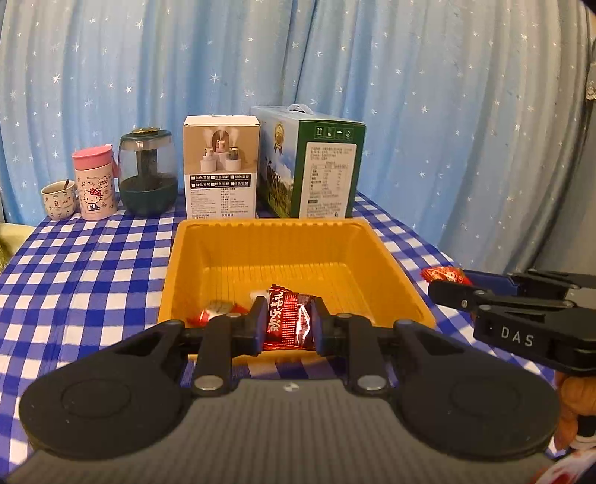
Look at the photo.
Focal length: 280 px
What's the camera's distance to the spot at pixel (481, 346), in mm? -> 291
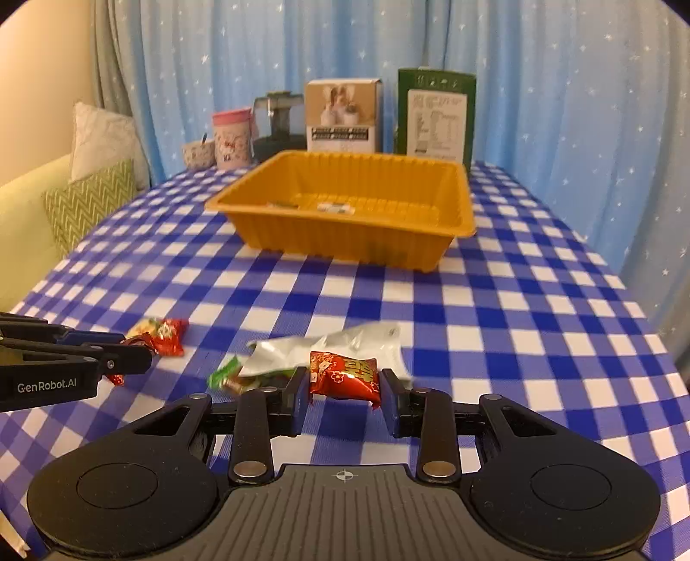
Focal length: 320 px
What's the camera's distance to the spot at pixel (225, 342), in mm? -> 246
